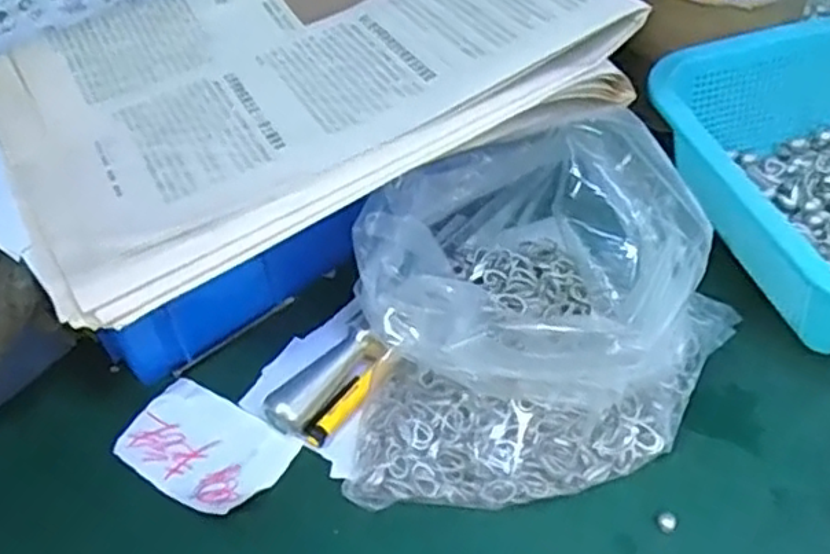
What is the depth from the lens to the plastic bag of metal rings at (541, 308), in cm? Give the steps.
Edge pixels: (541, 131), (541, 499)
True size across the line of sight ≈ 16.6 cm
Size in the image = 499 − 131 = 368 px
Focal length ≈ 800 px
Distance = focal length × true size ÷ size in the image = 800 × 16.6 ÷ 368 = 36.1 cm
